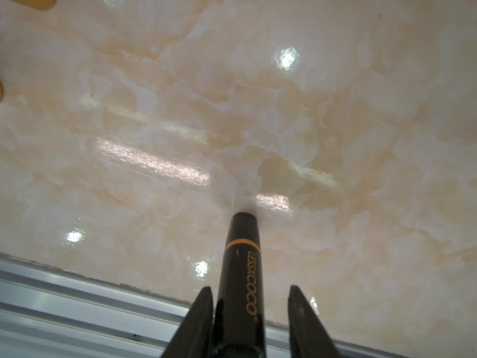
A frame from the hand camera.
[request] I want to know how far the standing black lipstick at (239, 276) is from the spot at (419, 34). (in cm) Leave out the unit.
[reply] 14
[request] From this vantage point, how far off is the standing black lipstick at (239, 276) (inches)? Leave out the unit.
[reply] 4
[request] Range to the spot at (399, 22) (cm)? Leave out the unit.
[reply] 11
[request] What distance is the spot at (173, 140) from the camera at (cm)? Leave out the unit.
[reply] 13
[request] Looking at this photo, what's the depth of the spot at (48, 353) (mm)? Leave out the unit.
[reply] 199
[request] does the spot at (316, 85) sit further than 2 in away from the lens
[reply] yes
